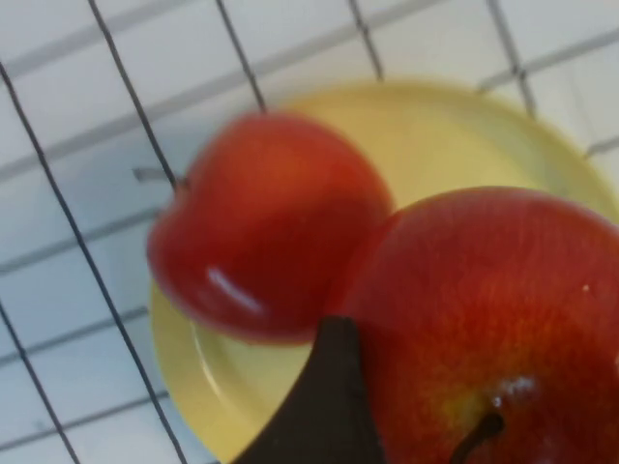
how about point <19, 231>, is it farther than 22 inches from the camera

No

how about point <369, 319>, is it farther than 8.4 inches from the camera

No

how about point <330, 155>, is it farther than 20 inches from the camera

No

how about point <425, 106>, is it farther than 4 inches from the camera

Yes

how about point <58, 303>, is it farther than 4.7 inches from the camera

Yes

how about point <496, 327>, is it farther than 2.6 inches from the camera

Yes

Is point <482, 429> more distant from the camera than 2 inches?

Yes

